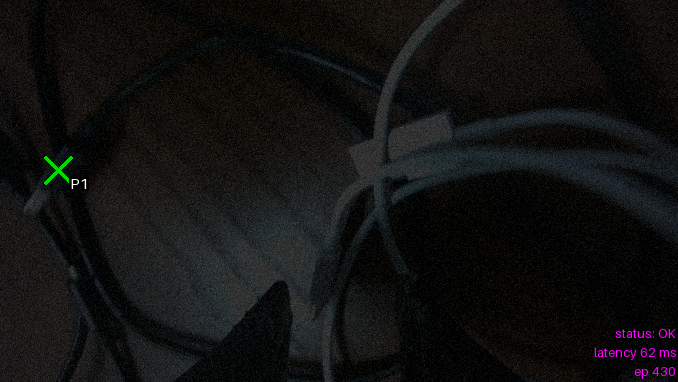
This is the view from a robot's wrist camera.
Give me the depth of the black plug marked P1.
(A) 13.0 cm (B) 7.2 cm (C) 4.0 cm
(A)

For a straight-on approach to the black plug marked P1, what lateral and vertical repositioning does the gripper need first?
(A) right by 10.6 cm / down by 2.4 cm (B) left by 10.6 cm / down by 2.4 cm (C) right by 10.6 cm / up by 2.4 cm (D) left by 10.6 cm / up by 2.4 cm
(D)

